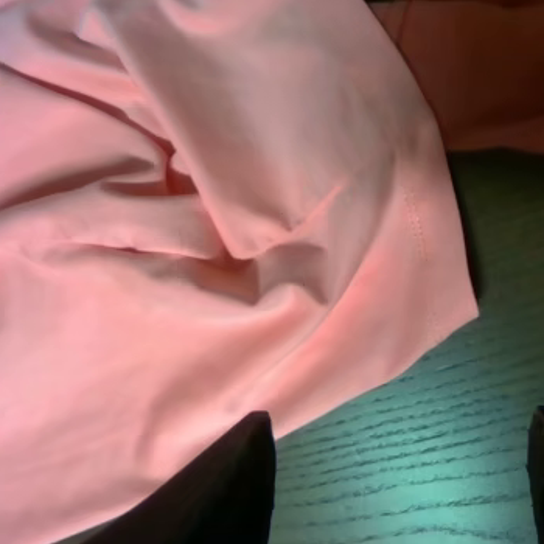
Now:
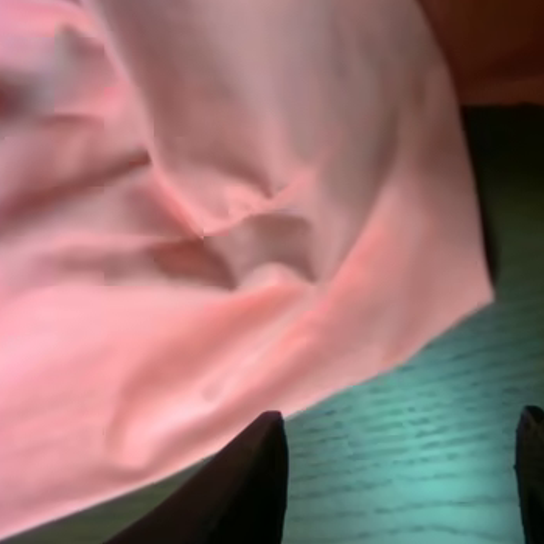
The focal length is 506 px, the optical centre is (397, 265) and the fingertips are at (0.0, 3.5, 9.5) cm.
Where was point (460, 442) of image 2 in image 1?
[457, 446]
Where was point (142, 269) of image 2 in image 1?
[176, 293]
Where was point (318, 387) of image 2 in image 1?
[329, 398]
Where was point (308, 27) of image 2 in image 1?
[319, 89]
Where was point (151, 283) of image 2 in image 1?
[184, 305]
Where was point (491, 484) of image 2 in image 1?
[487, 485]
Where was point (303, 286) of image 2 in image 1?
[316, 307]
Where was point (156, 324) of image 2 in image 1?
[186, 342]
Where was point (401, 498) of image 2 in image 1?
[404, 501]
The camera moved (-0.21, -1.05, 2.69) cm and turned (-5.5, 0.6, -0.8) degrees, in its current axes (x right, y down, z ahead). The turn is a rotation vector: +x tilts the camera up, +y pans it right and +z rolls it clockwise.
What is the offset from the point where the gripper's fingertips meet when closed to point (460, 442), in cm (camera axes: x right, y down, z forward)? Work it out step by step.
Same point in image 1: (457, 446)
Lens distortion: small
With the camera's turn undone = (457, 446) rotated by (5.5, -0.6, 0.8) degrees = (448, 393)
Parallax in y = 393 - 442 = -49 px
Pixels from centre = 393 - 265 = 128 px
Depth = (focal length * move down - pixels from centre * move ahead) / parallax = (506 * (-1.05) - 128 * 2.69) / (-49) = (-531.3 - 344.32) / (-49) = -875.62 / (-49) = 17.9 cm
Right of the camera = (x - centre x) * depth / focal length = (460 - 397) * 17.9 / 506 = 2.2 cm
Down from the camera = (y - centre y) * depth / focal length = (442 - 265) * 17.9 / 506 = 6.3 cm
Offset = (right, down, depth) - fingertips = (2.2, 6.3, 17.9) - (0.0, 3.5, 9.5) = (2.2, 2.8, 8.4) cm
If I closed now, would that point be between the fingertips? no
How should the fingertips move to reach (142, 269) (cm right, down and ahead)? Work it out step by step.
Same point in image 1: (176, 293)
Lens distortion: small
With the camera's turn undone = (176, 293) rotated by (5.5, -0.6, 0.8) degrees = (170, 241)
Parallax in x = 170 - 142 = 28 px
Pixels from centre = 170 - 397 = -227 px
Depth = (focal length * move right - pixels from centre * move ahead) / parallax = (506 * (-0.21) - (-227) * 2.69) / 28 = (-106.26 - (-610.63)) / 28 = 504.37 / 28 = 18.0 cm
Right of the camera = (x - centre x) * depth / focal length = (142 - 397) * 18.0 / 506 = -9.1 cm
Down from the camera = (y - centre y) * depth / focal length = (269 - 265) * 18.0 / 506 = 0.1 cm
Offset = (right, down, depth) - fingertips = (-9.1, 0.1, 18.0) - (0.0, 3.5, 9.5) = (-9.1, -3.4, 8.5) cm
If I closed now, would that point be between the fingertips? no
